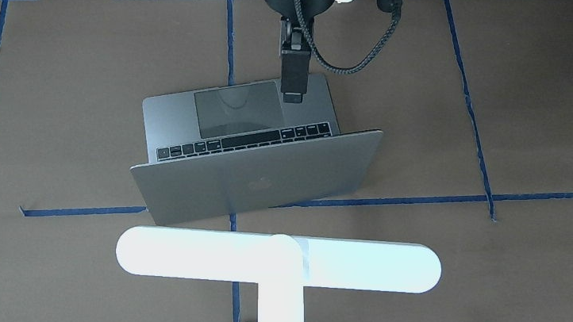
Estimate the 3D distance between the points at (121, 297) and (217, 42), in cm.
44.9
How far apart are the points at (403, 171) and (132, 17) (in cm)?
53.6
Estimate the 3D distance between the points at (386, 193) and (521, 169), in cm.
22.9
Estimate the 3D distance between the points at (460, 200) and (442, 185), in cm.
3.6
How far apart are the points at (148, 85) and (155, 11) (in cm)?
14.8
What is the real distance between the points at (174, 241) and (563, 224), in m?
0.658
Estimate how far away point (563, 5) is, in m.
1.019
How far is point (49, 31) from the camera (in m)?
0.955
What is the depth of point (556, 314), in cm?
78.7
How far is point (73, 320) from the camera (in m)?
0.757
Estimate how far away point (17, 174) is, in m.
0.842
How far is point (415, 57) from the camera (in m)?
0.963
